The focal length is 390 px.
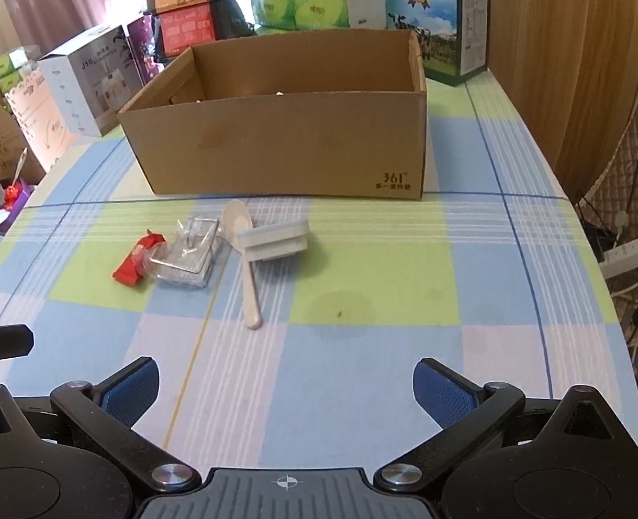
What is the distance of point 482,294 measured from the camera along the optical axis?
332 millimetres

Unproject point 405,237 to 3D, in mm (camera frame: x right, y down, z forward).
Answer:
(88, -22, 388)

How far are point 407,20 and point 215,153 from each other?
426 millimetres

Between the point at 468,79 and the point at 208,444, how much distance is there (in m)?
0.674

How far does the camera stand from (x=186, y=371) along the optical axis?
1.012 feet

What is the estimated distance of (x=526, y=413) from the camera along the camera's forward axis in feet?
0.257

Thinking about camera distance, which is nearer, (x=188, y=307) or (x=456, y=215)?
(x=188, y=307)

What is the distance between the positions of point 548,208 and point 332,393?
322 millimetres

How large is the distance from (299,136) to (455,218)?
183 millimetres

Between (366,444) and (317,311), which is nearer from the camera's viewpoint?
(366,444)

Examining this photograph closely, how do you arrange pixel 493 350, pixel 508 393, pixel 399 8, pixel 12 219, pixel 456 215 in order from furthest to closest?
pixel 12 219
pixel 399 8
pixel 456 215
pixel 493 350
pixel 508 393

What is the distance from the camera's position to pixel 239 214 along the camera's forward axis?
16.34 inches

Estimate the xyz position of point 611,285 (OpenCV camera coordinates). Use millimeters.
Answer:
(603, 49, 636)

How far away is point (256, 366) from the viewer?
0.307 m

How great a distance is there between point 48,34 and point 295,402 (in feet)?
6.969

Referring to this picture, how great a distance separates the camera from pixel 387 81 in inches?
20.44

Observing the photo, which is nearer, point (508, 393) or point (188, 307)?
point (508, 393)

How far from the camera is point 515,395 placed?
0.081m

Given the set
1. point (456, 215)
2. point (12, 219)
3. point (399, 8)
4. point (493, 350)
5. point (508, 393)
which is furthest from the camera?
point (12, 219)

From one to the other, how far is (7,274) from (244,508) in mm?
555

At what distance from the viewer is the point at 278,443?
0.262 metres

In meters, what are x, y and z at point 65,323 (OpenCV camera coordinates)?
(-0.270, 0.069, 0.352)

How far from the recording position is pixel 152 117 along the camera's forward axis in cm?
38.1
